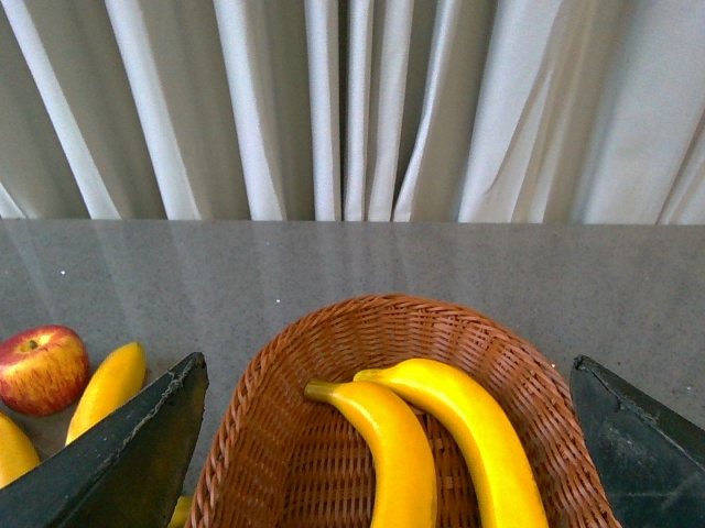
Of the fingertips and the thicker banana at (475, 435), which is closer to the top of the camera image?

The fingertips

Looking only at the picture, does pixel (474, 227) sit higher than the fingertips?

Yes

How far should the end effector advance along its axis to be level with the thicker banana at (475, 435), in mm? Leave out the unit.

123

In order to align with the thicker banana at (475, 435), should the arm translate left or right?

right

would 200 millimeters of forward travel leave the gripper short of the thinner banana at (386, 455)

No

